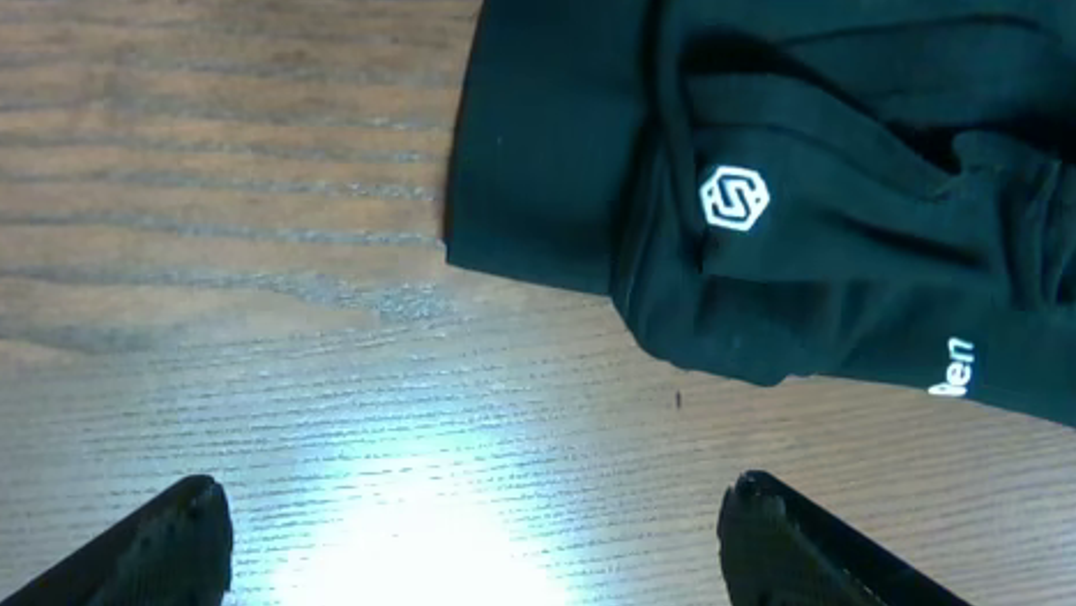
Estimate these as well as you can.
**What's the distance from my viewpoint to the black fabric seen at (879, 17)? I need it in inches. Round it. Digits only.**
9

**How far does the camera sit from the small white logo seen at (736, 192)? I need it in inches. Round it. Digits only.**
8

**What's the 3D distance the small white logo seen at (736, 192) to the black fabric seen at (879, 17)? I need it in inches. Round it. Digits only.**
3

